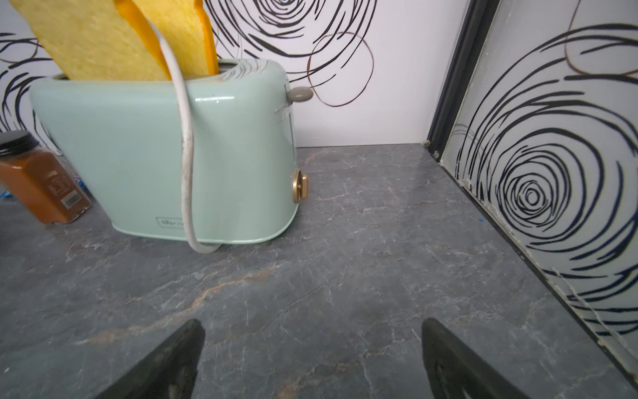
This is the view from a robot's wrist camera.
required lateral move for the smooth mint toaster = Left
required lateral move for the spongy yellow slice @ [96, 47] = Left
the smooth mint toaster forward offset from fingertips along the gripper's pointing direction = 123 mm
EE vertical move in image to aim at the spongy yellow slice @ [96, 47] = Up
